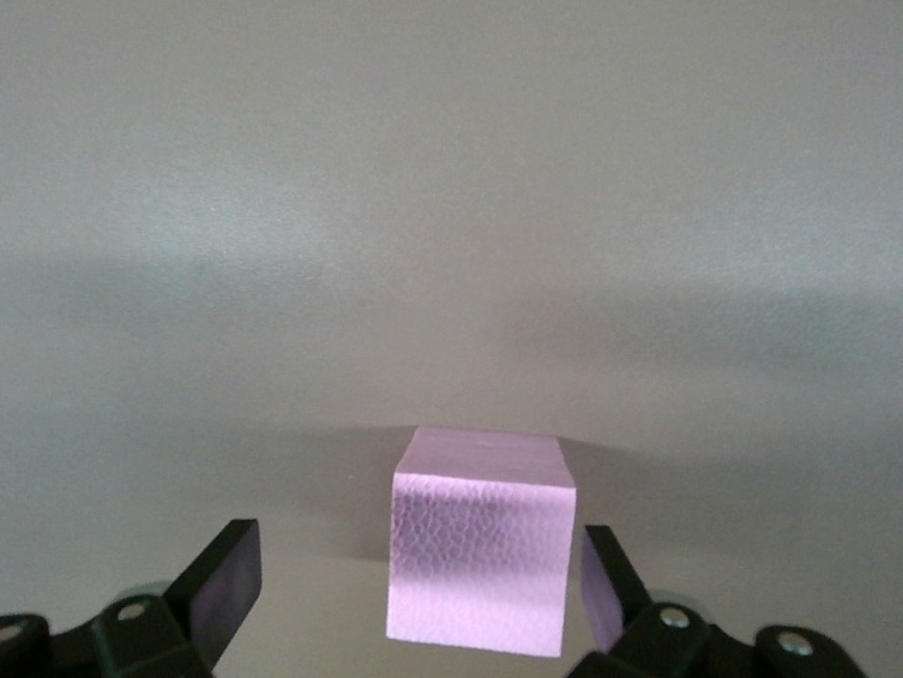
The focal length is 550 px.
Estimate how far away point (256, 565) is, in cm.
15.0
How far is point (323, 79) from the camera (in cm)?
22.5
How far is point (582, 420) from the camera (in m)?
0.232
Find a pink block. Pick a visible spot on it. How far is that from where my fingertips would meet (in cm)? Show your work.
Where the fingertips would meet: at (421, 552), depth ≈ 16.4 cm
Pink block: at (483, 544), depth ≈ 17.7 cm
Forward = object depth - fingertip depth = 17.7 - 16.4 = 1.3 cm
Right of the fingertips ≈ 1.9 cm
Down from the fingertips ≈ 0.3 cm
Distance = √(forward² + right² + down²) = √(1.3² + 1.9² + 0.3²) = 2.3 cm
